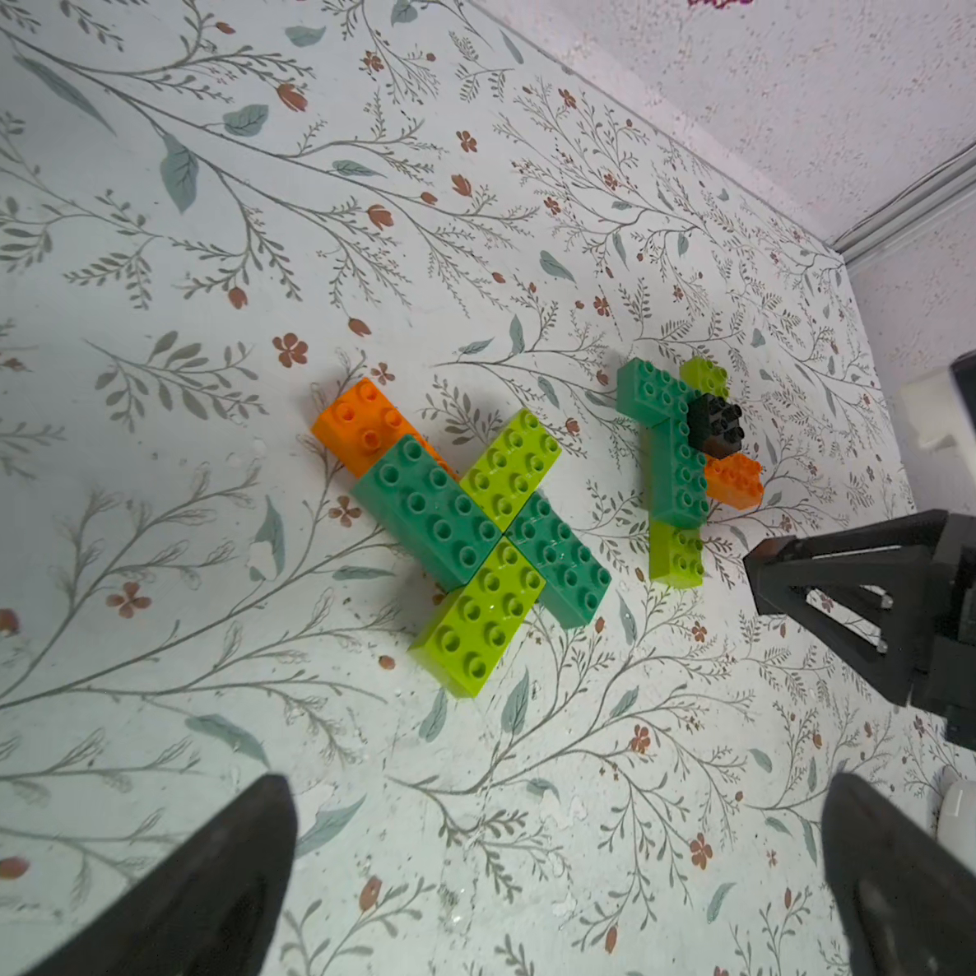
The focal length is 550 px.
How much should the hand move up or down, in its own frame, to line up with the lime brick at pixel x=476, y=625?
down: 73 mm
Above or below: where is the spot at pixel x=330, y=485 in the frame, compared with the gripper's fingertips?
above
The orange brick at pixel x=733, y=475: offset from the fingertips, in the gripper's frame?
right: 120 mm, down: 84 mm, forward: 298 mm
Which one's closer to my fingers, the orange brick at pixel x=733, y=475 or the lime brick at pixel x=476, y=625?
lime brick
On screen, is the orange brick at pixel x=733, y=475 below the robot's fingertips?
no
